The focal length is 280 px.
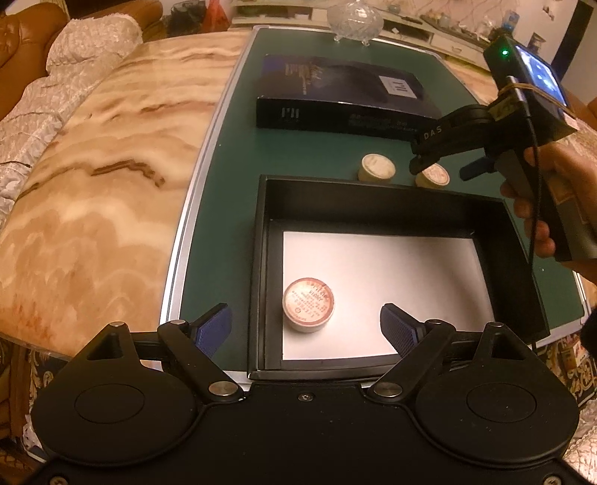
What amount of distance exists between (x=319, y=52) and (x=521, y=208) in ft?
1.833

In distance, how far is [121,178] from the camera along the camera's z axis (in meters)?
0.304

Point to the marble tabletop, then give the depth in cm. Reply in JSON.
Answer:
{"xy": [93, 186], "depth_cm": 29.3}

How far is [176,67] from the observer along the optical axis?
19.03 inches

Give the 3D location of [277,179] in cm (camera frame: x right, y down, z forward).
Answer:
(-2.3, -5.1, 23.0)

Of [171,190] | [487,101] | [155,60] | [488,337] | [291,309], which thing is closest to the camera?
[488,337]

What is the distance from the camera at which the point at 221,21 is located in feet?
4.769

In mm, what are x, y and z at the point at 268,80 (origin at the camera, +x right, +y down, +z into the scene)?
(-51, -223, 341)

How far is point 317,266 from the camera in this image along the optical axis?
0.837 feet

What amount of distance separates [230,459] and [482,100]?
0.848 meters

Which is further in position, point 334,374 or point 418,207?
point 418,207

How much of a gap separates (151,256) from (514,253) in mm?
379

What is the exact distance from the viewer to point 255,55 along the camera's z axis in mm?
497

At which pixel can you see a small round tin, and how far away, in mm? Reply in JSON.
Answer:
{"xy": [308, 304], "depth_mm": 209}

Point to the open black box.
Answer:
[269,261]

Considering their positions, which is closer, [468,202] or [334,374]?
[334,374]

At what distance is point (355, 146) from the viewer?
13.98 inches

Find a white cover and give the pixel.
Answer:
(75, 44)

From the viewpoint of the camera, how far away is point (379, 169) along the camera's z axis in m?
0.302

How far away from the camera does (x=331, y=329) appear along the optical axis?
225mm

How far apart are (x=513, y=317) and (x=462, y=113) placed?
21.0cm
